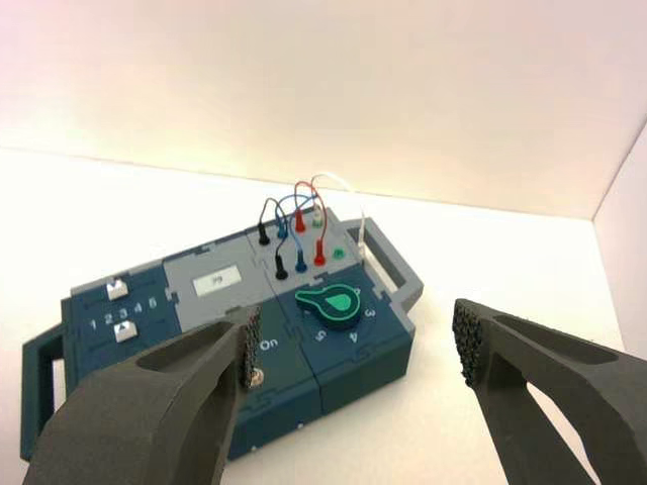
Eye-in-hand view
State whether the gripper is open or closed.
The gripper is open.

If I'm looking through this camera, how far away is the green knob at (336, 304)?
41.5 cm

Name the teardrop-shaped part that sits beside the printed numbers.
A green dial knob

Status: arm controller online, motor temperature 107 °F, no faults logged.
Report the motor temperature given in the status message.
107 °F

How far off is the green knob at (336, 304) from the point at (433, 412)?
15.8 cm

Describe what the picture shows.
A robot gripper's two dark fingers are in front of a dark blue, green and grey task board with sliders, a small display, a green knob and coloured plug-in wires, on a white surface against a pale wall.

